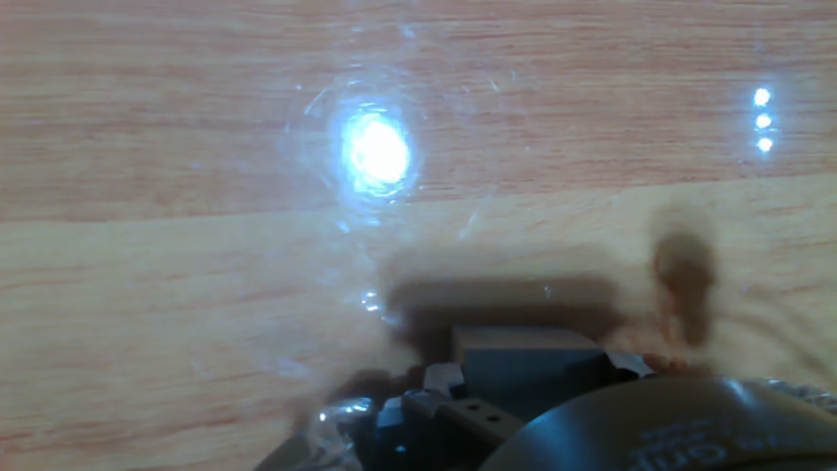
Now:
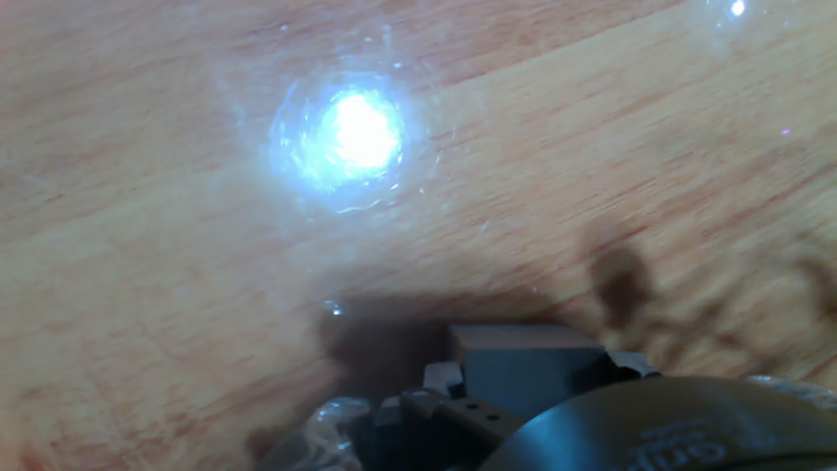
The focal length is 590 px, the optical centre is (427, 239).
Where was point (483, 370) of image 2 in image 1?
moved
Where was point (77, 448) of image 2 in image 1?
out of view
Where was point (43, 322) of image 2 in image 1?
out of view
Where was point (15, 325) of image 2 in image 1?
out of view
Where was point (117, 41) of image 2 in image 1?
out of view
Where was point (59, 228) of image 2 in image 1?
out of view
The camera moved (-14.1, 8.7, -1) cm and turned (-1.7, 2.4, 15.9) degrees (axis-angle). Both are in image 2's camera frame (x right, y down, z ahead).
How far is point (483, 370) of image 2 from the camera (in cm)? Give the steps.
Same point in image 1: it moved, so can't triangulate
Estimated depth: about 17.6 cm
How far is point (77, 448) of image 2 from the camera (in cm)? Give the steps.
Same point in image 1: out of view, so can't triangulate
Estimated depth: about 22.5 cm
